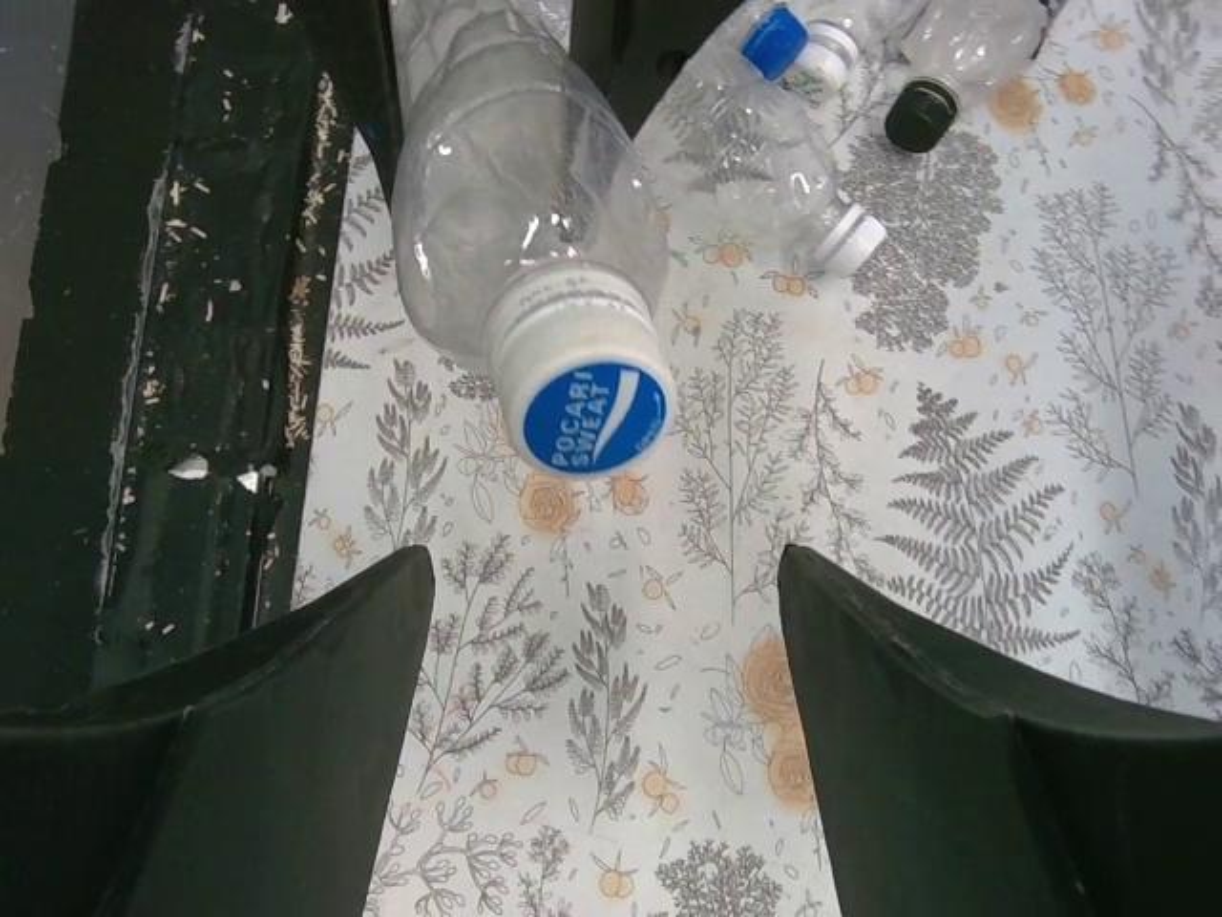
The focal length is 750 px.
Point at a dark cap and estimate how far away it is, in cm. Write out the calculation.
Position in the image: (923, 113)
Edge pixels: (896, 102), (946, 132)
Size in pixels = sqrt((946 - 896)**2 + (132 - 102)**2) = 58 px
Physical size ~ 2.8 cm
Depth = focal length * physical size / size in pixels = 750 * 2.8 / 58 = 36.2 cm
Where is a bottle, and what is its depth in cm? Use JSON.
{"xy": [531, 253], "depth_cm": 13.8}
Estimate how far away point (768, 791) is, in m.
0.35
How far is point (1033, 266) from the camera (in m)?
0.39
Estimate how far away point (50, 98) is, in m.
0.37
